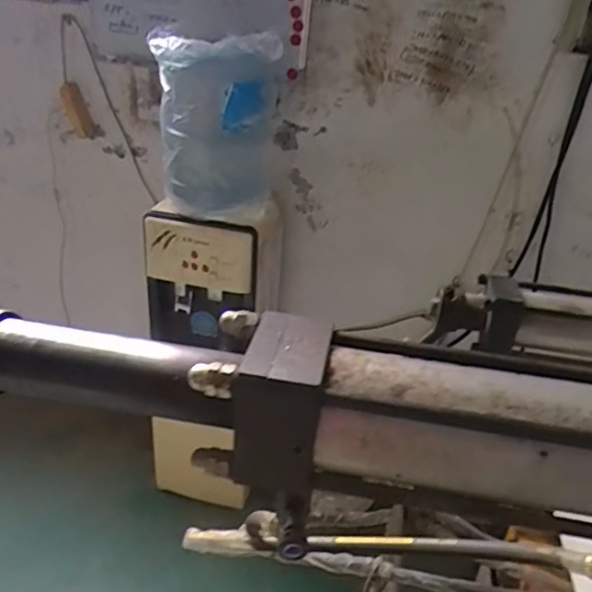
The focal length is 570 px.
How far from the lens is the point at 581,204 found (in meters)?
1.558

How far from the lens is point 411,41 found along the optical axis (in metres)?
1.475

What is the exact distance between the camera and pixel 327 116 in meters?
1.563

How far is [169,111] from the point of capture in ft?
4.376

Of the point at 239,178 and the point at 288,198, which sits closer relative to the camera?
the point at 239,178

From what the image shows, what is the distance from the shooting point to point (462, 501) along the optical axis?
0.421 m

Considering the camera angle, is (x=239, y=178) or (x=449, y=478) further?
(x=239, y=178)

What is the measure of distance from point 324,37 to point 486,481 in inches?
53.93

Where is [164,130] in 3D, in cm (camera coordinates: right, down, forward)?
(-31.7, -39.6, 137.7)

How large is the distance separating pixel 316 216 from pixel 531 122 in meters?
0.632

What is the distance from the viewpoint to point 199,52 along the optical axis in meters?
1.273

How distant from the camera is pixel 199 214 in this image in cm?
149.9

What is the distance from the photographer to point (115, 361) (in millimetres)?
452

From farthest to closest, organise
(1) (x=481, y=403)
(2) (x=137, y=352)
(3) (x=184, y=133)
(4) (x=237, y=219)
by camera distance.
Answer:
(4) (x=237, y=219) → (3) (x=184, y=133) → (2) (x=137, y=352) → (1) (x=481, y=403)

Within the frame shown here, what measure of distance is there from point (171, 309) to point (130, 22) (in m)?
0.765

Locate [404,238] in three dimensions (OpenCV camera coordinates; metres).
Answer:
(0.321, -0.169, 1.692)

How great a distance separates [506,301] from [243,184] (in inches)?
38.29

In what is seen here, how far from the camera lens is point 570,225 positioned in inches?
62.31

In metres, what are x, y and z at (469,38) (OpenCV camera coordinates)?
(0.435, -0.647, 1.440)

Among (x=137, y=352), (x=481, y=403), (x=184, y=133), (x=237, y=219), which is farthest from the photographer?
(x=237, y=219)

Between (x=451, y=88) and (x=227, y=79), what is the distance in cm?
60.0

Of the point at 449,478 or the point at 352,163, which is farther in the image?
the point at 352,163

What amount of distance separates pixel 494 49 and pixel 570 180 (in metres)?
0.401
